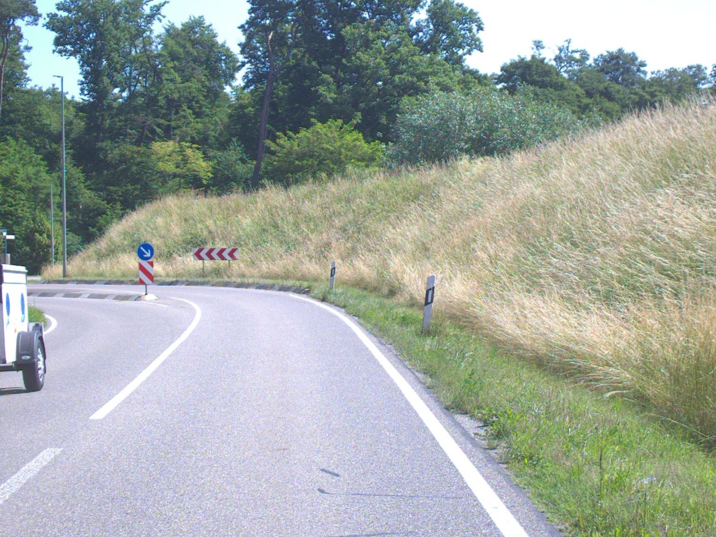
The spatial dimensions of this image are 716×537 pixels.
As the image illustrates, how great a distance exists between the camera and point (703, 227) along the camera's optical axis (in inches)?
821

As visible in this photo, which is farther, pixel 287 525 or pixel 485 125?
pixel 485 125

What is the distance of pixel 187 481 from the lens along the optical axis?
10.4 meters

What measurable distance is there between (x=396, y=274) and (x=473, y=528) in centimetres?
3869

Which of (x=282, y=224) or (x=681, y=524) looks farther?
(x=282, y=224)

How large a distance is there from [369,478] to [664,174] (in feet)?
75.8

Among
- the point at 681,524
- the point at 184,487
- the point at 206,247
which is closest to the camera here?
the point at 681,524

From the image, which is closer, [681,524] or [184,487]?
[681,524]

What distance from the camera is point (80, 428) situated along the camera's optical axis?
13.4 meters

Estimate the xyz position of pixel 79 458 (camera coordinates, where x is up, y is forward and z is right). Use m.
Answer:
(-1.36, 11.50, -2.00)

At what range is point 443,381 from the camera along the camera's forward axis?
55.7 ft

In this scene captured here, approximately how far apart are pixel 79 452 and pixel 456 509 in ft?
12.2

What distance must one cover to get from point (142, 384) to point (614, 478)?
30.5ft

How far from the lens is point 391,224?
59.7 metres

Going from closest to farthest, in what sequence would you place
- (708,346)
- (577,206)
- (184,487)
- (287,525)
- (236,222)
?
1. (287,525)
2. (184,487)
3. (708,346)
4. (577,206)
5. (236,222)

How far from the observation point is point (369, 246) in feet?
192

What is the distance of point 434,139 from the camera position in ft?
248

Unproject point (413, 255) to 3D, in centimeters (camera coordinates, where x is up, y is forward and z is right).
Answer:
(35, 4454, 154)

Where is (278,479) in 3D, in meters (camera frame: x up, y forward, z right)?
(-1.35, 10.34, -0.52)

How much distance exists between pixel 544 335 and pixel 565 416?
331 inches

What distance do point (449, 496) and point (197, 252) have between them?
67.9 meters

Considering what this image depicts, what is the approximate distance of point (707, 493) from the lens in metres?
8.68

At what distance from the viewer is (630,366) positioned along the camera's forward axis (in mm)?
16447
